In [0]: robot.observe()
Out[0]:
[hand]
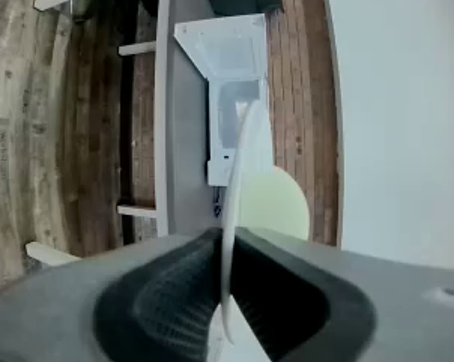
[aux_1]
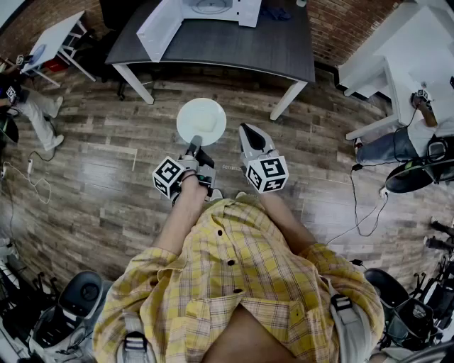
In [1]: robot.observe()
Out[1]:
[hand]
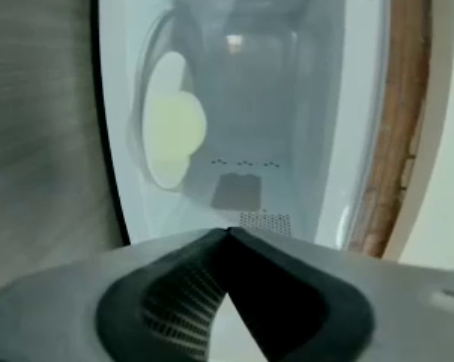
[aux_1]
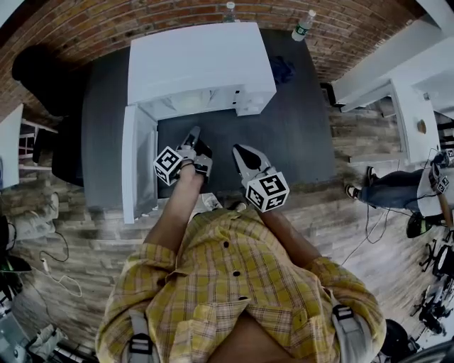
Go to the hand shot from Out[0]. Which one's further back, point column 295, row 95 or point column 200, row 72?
Point column 295, row 95.
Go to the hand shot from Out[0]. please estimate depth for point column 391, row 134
1.1 m.
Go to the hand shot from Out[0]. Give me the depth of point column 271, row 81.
1.3 m.
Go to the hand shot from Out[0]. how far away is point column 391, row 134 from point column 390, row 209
0.4 m.
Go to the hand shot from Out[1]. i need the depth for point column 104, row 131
0.2 m.
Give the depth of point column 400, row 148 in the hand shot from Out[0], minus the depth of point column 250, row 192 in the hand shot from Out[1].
0.8 m.
